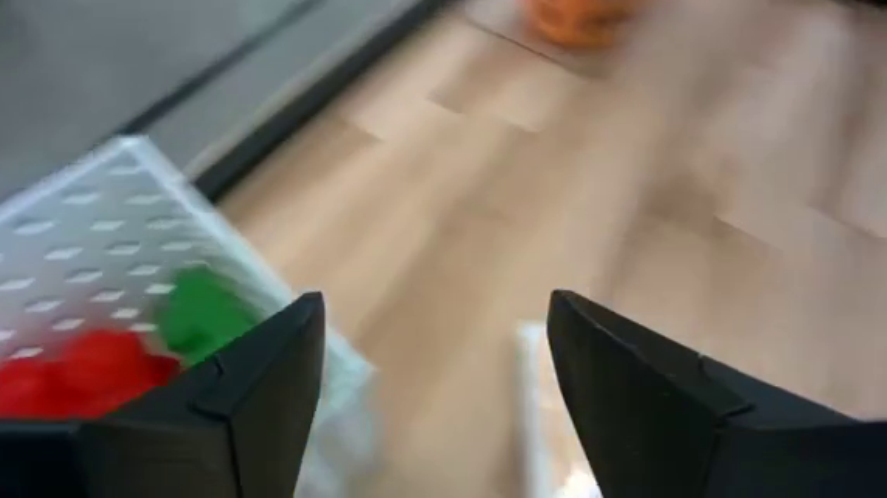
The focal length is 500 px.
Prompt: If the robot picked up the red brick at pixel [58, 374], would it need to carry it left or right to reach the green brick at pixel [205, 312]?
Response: right

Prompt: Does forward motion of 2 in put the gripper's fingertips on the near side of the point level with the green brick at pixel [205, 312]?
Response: yes

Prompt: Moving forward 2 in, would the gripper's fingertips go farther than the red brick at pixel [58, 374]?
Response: no

